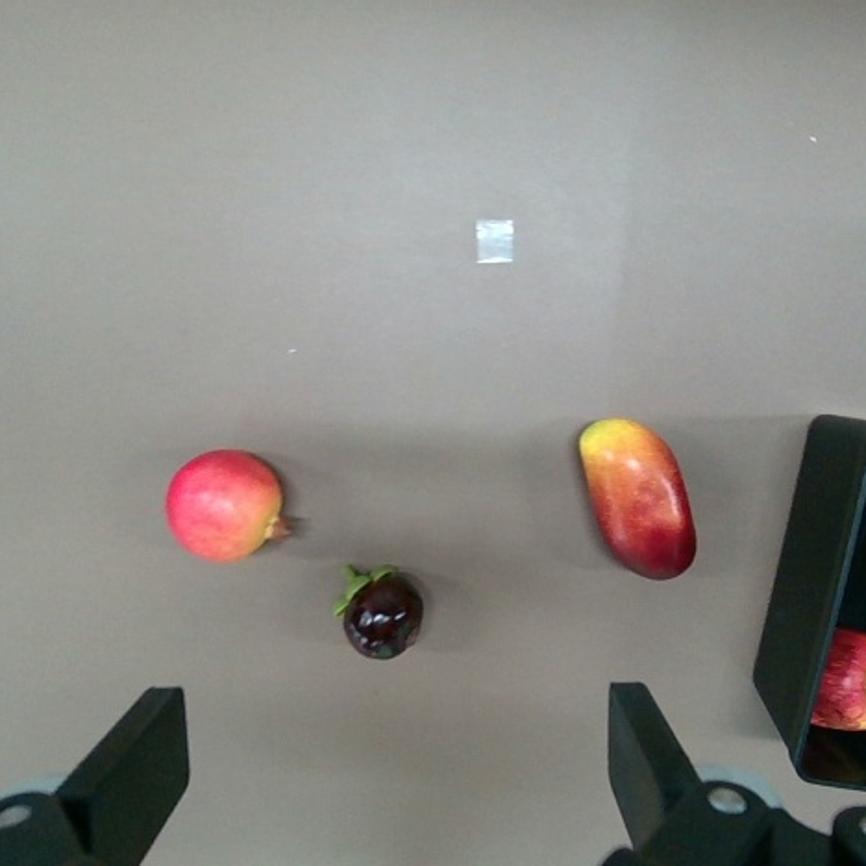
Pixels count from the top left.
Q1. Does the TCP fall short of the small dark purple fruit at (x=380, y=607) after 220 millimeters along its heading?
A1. yep

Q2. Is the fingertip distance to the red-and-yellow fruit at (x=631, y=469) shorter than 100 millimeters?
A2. nope

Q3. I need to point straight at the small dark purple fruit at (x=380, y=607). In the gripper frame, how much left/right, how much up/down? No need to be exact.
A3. left 37 millimeters, down 94 millimeters

